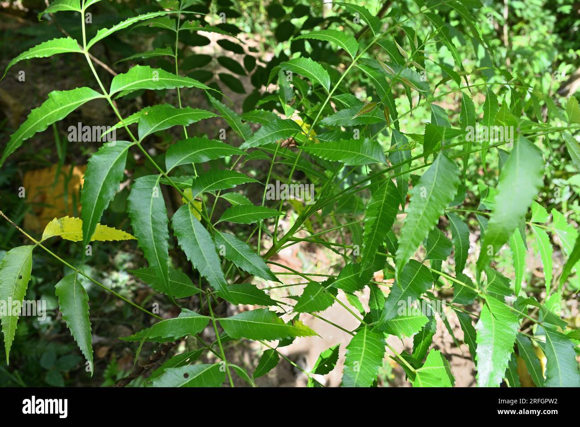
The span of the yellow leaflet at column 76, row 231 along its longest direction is 62 mm.
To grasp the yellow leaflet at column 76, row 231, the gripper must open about 14 mm.
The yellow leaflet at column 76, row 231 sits 393 mm from the camera.
